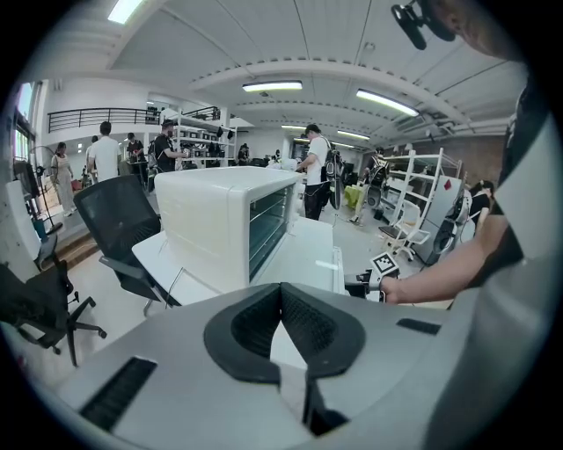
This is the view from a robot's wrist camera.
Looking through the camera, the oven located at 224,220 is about 0.19 meters away.
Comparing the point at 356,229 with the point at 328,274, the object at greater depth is the point at 356,229.
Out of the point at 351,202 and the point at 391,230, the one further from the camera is the point at 351,202.
